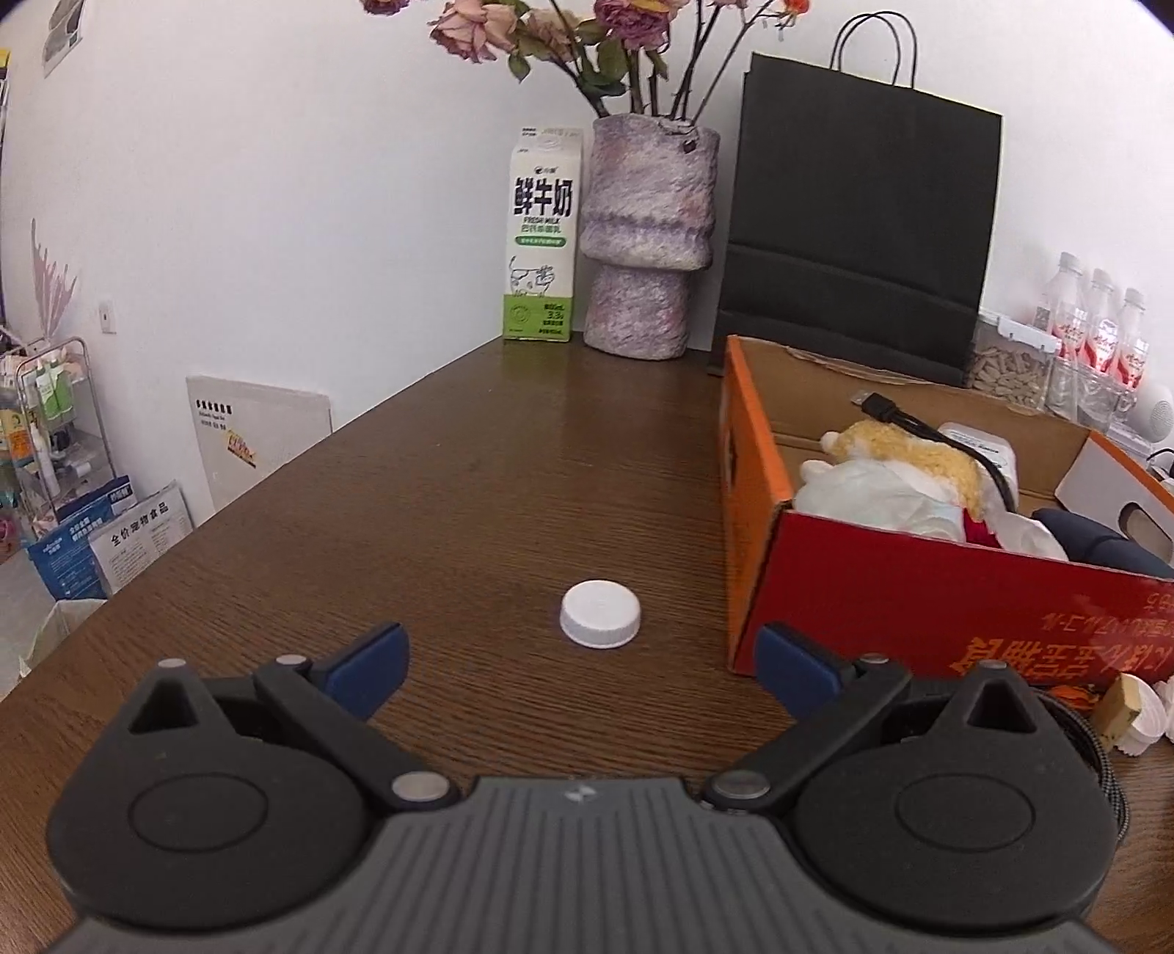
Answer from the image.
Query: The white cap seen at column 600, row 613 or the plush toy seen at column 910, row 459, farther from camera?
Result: the plush toy
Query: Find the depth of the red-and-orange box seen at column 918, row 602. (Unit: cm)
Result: 15.2 centimeters
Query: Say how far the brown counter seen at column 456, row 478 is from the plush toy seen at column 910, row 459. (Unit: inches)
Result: 9.6 inches
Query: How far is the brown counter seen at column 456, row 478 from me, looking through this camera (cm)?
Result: 29.9 centimeters
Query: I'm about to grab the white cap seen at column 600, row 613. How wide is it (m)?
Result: 0.030 meters
